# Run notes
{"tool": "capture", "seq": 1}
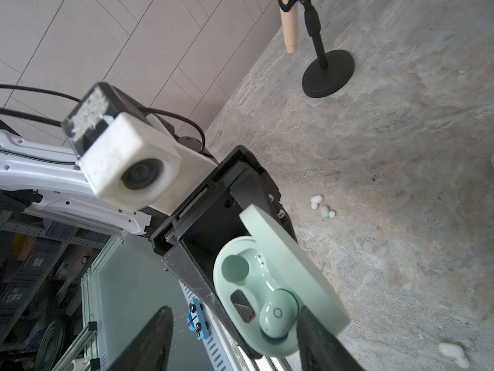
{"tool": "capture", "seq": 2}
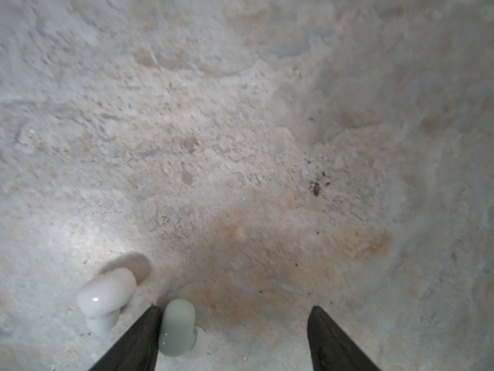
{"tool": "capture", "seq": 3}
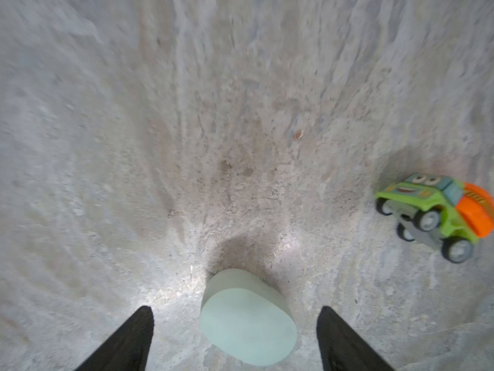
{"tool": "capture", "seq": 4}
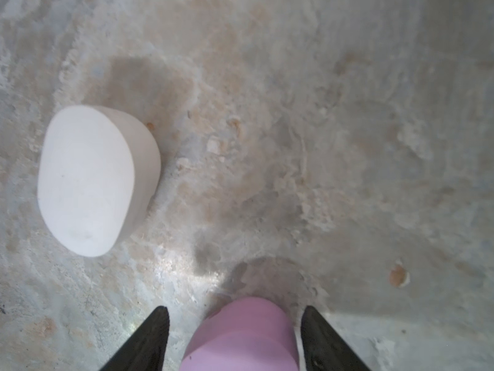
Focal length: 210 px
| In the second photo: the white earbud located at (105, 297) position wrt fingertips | left: 5.0 cm, up: 1.9 cm, back: 0.7 cm |
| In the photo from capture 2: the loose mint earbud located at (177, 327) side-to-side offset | left: 2.3 cm |
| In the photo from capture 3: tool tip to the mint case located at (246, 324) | 2.9 cm |
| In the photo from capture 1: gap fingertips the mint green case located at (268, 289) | 2.4 cm |
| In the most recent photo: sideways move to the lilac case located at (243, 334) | right: 0.4 cm |
